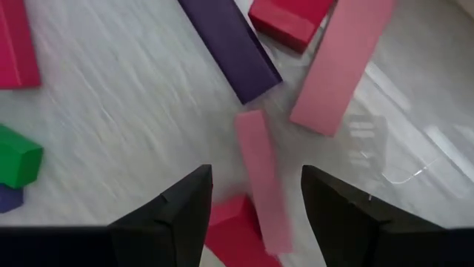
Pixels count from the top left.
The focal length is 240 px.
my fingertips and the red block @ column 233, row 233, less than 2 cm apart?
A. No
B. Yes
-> A.
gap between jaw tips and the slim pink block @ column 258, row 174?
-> 0.014 m
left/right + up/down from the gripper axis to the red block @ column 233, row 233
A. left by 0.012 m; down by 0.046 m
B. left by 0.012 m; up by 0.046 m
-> A.
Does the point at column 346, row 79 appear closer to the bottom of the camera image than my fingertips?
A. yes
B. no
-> B.
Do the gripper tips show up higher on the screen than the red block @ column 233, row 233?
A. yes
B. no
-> A.
